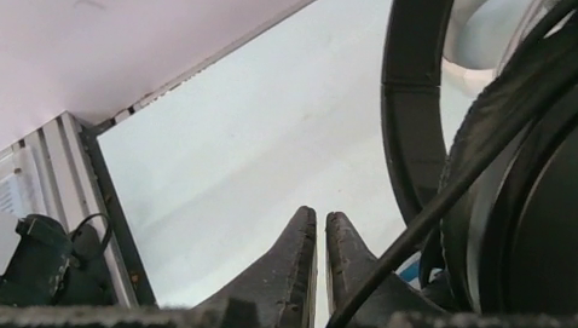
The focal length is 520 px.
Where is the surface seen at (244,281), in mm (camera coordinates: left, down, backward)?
(8, 21, -95)

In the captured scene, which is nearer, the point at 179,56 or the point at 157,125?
the point at 157,125

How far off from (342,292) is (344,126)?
496 mm

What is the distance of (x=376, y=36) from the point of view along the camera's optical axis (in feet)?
2.09

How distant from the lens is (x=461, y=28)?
22.76 inches

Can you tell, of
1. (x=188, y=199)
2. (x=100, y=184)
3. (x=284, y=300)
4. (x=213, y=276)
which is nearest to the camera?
(x=284, y=300)

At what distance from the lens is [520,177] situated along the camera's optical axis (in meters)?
0.11

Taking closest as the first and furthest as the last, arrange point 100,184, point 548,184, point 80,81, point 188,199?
point 548,184, point 188,199, point 100,184, point 80,81

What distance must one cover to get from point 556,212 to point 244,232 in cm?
45.3

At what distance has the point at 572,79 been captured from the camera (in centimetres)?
10.4

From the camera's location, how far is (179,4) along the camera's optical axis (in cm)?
71.7

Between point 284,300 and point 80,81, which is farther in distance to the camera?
point 80,81

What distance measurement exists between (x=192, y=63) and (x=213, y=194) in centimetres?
28.1

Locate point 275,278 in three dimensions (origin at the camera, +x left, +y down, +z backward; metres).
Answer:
(0.002, 0.021, -0.095)

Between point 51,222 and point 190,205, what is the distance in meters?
0.15

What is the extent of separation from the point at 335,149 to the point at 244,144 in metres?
0.11

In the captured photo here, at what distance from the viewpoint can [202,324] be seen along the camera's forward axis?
0.114 feet

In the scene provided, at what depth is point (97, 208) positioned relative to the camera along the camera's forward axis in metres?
0.63

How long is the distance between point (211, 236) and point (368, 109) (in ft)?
0.72

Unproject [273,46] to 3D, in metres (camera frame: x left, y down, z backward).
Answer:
(0.019, -0.154, -0.687)

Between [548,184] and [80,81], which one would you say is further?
[80,81]

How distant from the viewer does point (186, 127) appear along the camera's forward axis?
0.66 metres

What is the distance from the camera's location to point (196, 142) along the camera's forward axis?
637 mm
